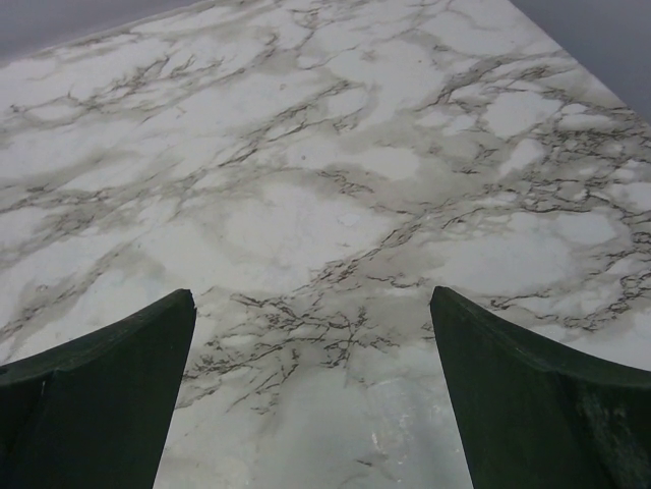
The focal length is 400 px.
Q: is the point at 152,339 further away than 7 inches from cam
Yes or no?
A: no
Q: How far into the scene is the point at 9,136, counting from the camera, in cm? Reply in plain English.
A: The distance from the camera to the point at 9,136 is 33.9 centimeters.
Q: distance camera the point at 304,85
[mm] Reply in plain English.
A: Measured from the camera, the point at 304,85 is 330 millimeters away.
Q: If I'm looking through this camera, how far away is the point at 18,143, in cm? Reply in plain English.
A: Relative to the camera, the point at 18,143 sits at a depth of 33.3 centimeters.
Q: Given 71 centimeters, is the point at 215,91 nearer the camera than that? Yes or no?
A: yes
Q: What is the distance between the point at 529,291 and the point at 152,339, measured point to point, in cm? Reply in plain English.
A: The point at 529,291 and the point at 152,339 are 19.0 centimeters apart.
